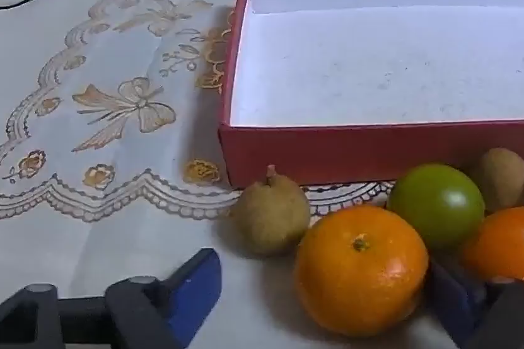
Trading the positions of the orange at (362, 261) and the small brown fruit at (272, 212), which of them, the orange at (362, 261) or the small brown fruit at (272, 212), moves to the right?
the small brown fruit
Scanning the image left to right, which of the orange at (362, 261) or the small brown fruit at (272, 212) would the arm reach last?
the orange
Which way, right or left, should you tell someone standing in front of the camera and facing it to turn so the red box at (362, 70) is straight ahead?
left
